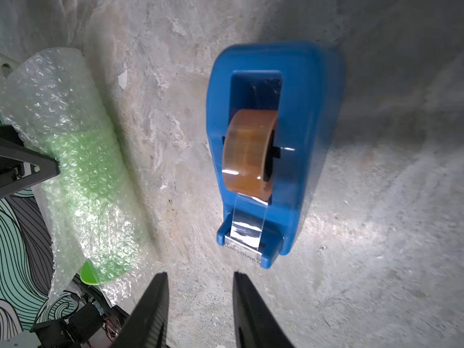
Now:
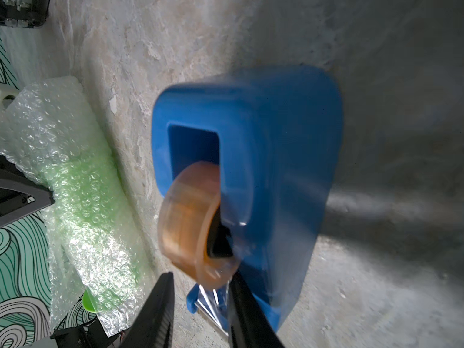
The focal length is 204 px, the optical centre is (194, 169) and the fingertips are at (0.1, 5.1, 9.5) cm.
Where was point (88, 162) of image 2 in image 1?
[97, 134]
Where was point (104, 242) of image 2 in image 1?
[109, 213]
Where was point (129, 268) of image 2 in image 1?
[132, 237]
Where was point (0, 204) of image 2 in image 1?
out of view
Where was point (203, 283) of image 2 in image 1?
[262, 195]
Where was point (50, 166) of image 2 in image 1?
[59, 135]
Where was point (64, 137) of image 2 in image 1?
[75, 106]
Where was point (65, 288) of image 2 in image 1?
[66, 261]
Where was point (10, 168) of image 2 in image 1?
[10, 138]
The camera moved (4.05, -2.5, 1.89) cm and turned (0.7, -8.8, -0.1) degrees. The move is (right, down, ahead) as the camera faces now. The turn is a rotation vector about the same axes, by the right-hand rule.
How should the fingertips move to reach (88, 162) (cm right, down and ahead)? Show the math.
In image 1: (97, 134)
Lens distortion: small
Corrected for the turn = (97, 134) rotated by (-0.7, 8.8, 0.1) degrees = (133, 138)
Parallax in x = 133 - 88 = 45 px
Pixels from centre = 133 - 194 = -61 px
Depth = (focal length × move right - pixels from centre × move ahead) / parallax = (204 × 4.05 - (-61) × 1.89) / 45 = (826.2 - (-115.29)) / 45 = 941.49 / 45 = 20.9 cm
Right of the camera = (x - centre x) × depth / focal length = (88 - 194) × 20.9 / 204 = -10.9 cm
Down from the camera = (y - centre y) × depth / focal length = (162 - 169) × 20.9 / 204 = -0.7 cm
Offset = (right, down, depth) - fingertips = (-10.9, -0.7, 20.9) - (0.1, 5.1, 9.5) = (-11.0, -5.8, 11.4) cm
If I closed now, would that point be between the fingertips? no
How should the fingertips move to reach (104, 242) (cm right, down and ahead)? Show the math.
In image 1: (109, 213)
Lens distortion: small
Corrected for the turn = (109, 213) rotated by (-0.7, 8.8, 0.1) degrees = (144, 213)
Parallax in x = 144 - 104 = 40 px
Pixels from centre = 144 - 194 = -50 px
Depth = (focal length × move right - pixels from centre × move ahead) / parallax = (204 × 4.05 - (-50) × 1.89) / 40 = (826.2 - (-94.5)) / 40 = 920.7 / 40 = 23.0 cm
Right of the camera ≈ -10.1 cm
Down from the camera ≈ 7.8 cm
Offset = (right, down, depth) - fingertips = (-10.1, 7.8, 23.0) - (0.1, 5.1, 9.5) = (-10.2, 2.7, 13.5) cm
If I closed now, would that point be between the fingertips? no
